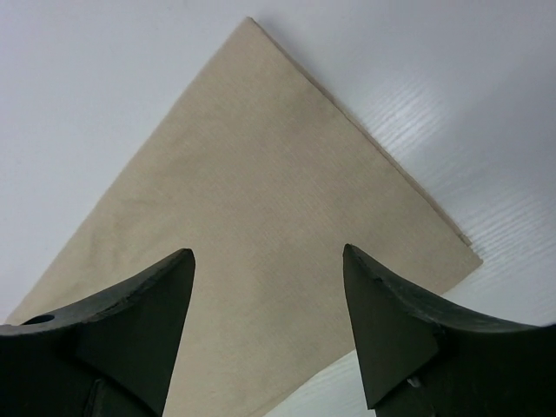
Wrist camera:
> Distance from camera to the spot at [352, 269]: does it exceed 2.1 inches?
Yes
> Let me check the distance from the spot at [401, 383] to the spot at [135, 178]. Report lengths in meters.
0.296 meters
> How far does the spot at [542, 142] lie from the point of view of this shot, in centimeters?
21.5 centimeters
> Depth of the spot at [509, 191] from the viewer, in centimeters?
22.3 centimeters
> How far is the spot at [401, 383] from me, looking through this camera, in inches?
3.1 inches
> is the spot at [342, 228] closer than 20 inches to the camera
Yes
